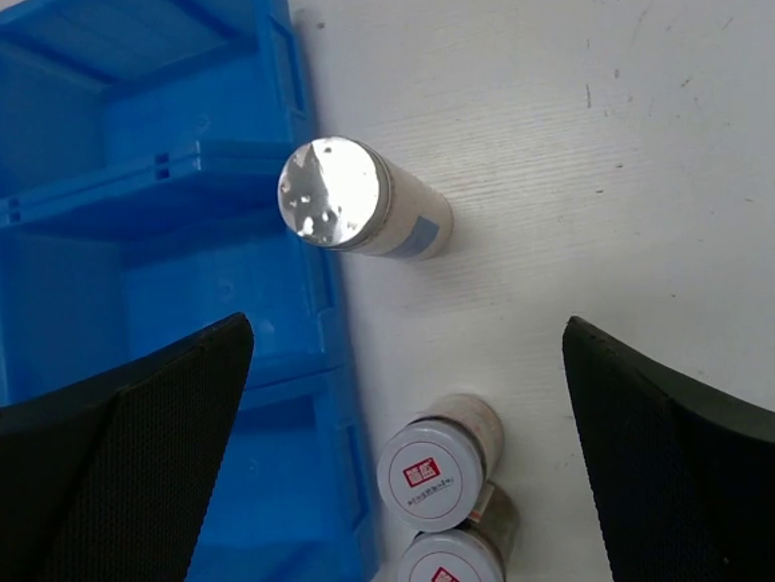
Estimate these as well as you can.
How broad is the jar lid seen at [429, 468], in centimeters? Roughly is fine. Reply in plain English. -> The jar lid seen at [429, 468] is roughly 6 cm across.
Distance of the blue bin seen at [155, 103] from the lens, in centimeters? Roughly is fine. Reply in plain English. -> The blue bin seen at [155, 103] has a depth from the camera of 48 cm.
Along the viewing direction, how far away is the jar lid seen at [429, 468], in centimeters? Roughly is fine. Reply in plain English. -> The camera is separated from the jar lid seen at [429, 468] by 30 cm.
